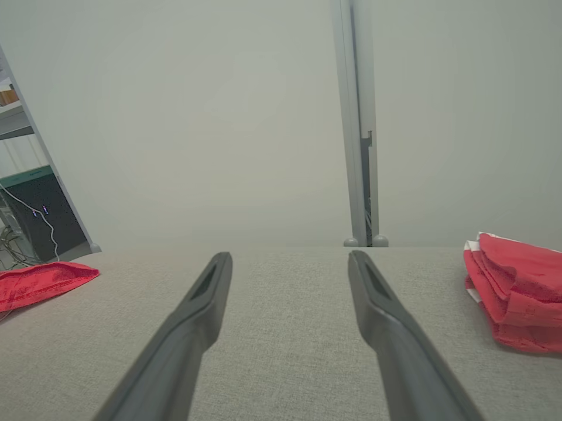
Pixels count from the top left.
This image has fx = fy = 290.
relative depth pixel (96, 190) wrt pixel (269, 373) (centimeters): 70.8
additional distance pixel (170, 140) beyond pixel (47, 357) (centimeters): 47.2
closest to lens, pixel (425, 80) or pixel (246, 148): pixel (425, 80)
dist pixel (170, 140) to pixel (47, 357) (centimeters): 59.6
camera range to pixel (127, 274) (centimeters): 49.7
Euclidean pixel (246, 148)–pixel (127, 274) (centimeters): 40.2
true distance pixel (269, 373) to pixel (425, 80) (centimeters): 59.8
